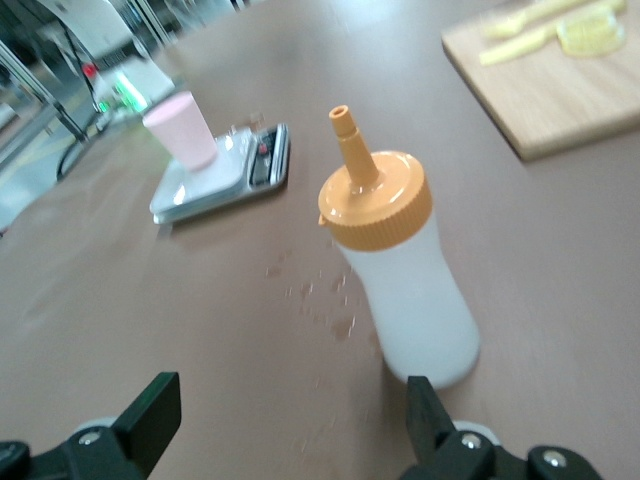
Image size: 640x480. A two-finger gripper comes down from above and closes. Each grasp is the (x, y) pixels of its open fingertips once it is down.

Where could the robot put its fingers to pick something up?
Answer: [[314, 207], [370, 133]]

